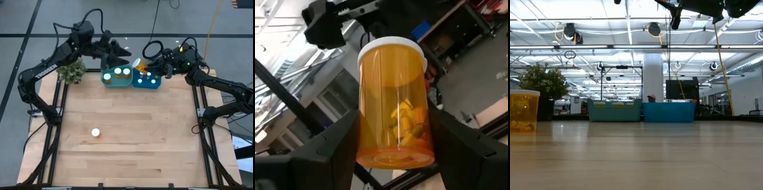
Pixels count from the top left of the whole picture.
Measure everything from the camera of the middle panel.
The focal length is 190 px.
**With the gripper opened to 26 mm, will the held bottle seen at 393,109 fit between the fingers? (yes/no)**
No

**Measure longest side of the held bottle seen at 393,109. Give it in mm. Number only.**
73

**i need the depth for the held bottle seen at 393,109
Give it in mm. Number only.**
92

